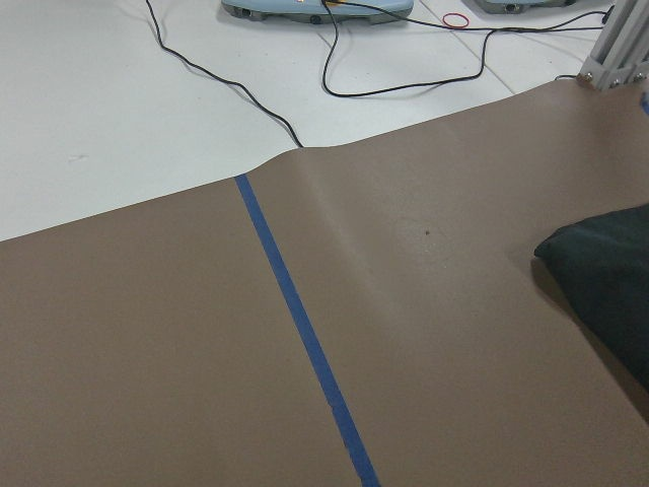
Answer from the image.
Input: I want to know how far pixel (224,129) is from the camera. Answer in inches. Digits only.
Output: 23.4
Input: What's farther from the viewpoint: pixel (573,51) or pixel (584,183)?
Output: pixel (573,51)
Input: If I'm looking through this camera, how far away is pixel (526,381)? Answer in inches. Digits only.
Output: 12.2
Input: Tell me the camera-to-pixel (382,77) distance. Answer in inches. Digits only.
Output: 26.0
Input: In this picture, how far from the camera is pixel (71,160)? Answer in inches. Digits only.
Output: 21.9
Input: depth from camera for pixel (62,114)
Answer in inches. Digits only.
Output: 23.8
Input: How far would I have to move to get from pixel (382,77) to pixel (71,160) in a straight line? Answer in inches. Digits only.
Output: 16.4
